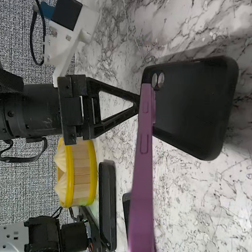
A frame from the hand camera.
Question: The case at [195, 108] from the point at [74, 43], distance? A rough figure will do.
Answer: 15cm

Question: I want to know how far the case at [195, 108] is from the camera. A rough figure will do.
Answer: 20cm

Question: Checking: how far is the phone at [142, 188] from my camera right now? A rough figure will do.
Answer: 8cm

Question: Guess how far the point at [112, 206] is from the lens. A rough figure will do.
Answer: 40cm

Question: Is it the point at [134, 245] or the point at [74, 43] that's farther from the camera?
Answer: the point at [74, 43]

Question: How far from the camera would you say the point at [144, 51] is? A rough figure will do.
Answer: 32cm

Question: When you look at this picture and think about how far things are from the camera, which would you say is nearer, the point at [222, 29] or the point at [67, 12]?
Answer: the point at [222, 29]

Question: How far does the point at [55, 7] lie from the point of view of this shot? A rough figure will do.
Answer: 25cm

